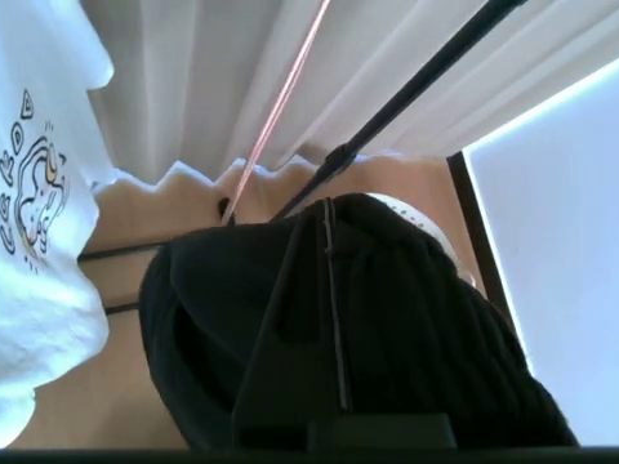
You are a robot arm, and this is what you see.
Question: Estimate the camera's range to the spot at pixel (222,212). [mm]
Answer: 1392 millimetres

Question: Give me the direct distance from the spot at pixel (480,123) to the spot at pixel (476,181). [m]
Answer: 0.30 metres

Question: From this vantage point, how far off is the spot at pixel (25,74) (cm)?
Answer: 39 centimetres

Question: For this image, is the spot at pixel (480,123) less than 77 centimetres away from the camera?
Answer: No

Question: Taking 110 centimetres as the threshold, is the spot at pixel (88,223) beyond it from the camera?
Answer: No

